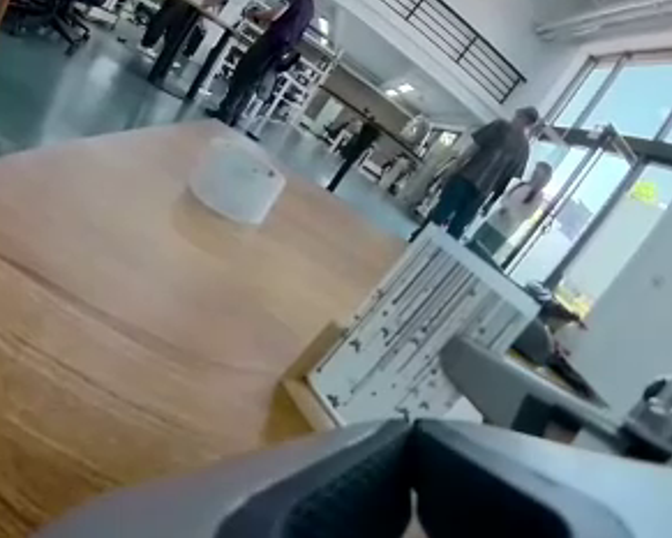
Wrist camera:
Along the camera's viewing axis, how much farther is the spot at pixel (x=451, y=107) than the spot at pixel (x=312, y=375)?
5.062 meters.
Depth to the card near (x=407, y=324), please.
0.212 meters.
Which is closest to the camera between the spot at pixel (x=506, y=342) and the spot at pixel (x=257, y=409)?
The spot at pixel (x=506, y=342).
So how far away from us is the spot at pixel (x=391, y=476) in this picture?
0.096 meters.
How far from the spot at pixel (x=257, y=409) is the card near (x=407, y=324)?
0.108 meters.
